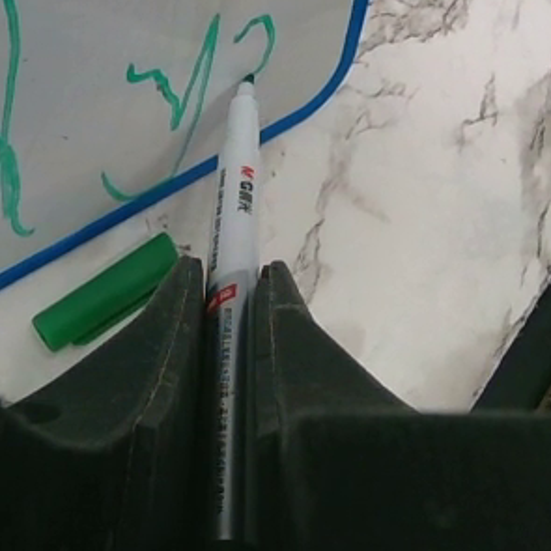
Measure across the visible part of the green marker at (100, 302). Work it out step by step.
Real size ≈ 4.1 cm
Edges: (43, 341), (175, 253)
Size in pixels = √((175 − 43)² + (341 − 253)²) = 159 px
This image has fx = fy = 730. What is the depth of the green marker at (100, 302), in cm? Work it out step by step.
Depth = focal length × real size / size in pixels = 730 × 4.1 / 159 = 18.8 cm
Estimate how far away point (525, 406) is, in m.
0.26
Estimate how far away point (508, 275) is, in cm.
26.2
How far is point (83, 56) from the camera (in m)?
0.15
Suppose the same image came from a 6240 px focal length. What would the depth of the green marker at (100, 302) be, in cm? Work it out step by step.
Depth = focal length × real size / size in pixels = 6240 × 4.1 / 159 = 160.9 cm
